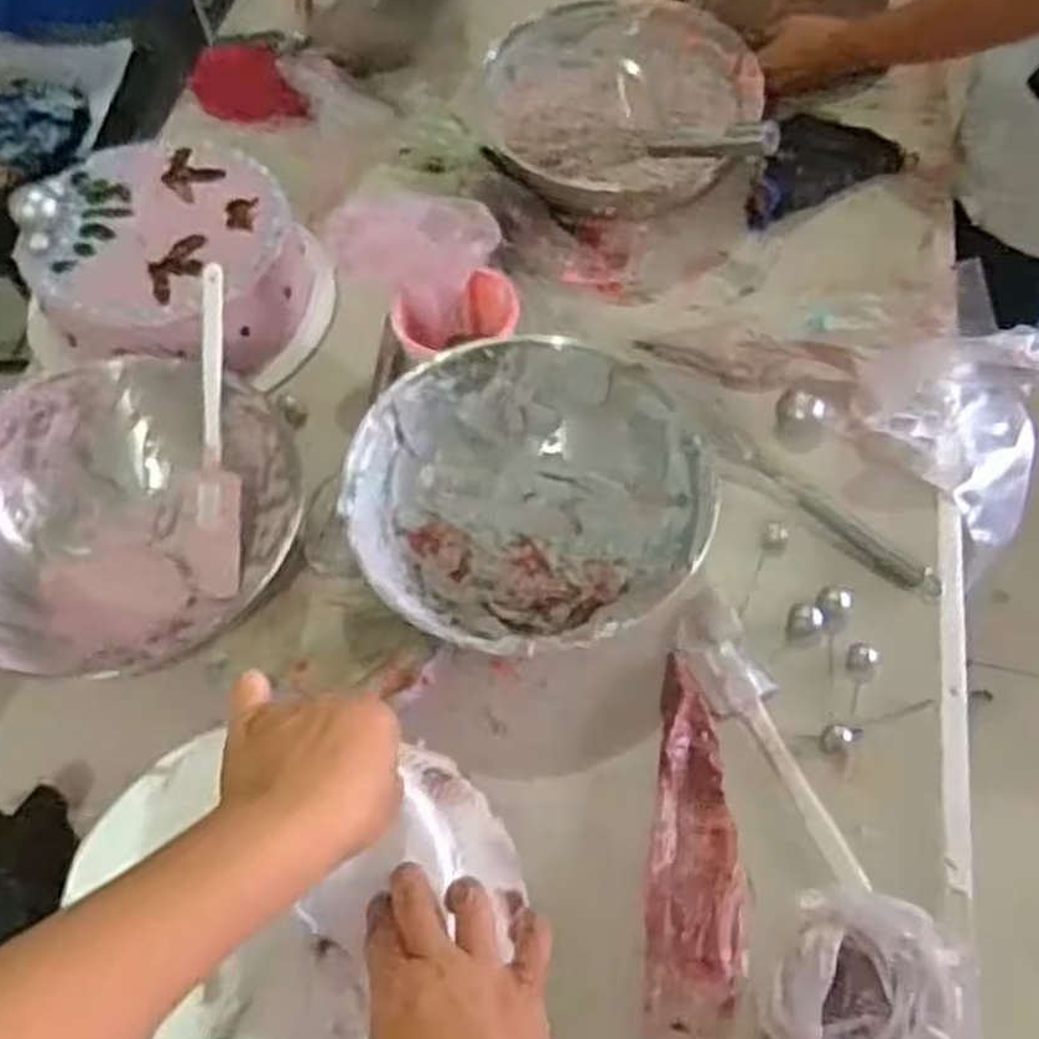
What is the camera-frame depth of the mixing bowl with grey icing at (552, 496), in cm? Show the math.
Opposite edges: (337, 503), (718, 503)
True size across the view ≈ 26.5 cm
Size in pixels = 718 - 337 = 381 px
Focal length ≈ 990 px
Depth = focal length · true size / size in pixels = 990 · 26.5 / 381 = 68.9 cm
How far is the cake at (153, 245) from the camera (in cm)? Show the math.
Opposite edges: (14, 261), (312, 261)
True size across the view ≈ 24.0 cm
Size in pixels = 312 - 14 = 298 px
Depth = focal length · true size / size in pixels = 990 · 24.0 / 298 = 79.7 cm
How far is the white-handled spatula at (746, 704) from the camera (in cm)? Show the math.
Opposite edges: (685, 608), (872, 887)
True size across the view ≈ 21.8 cm
Size in pixels = √((872 - 685)² + (887 - 608)²) = 336 px
Depth = focal length · true size / size in pixels = 990 · 21.8 / 336 = 64.2 cm
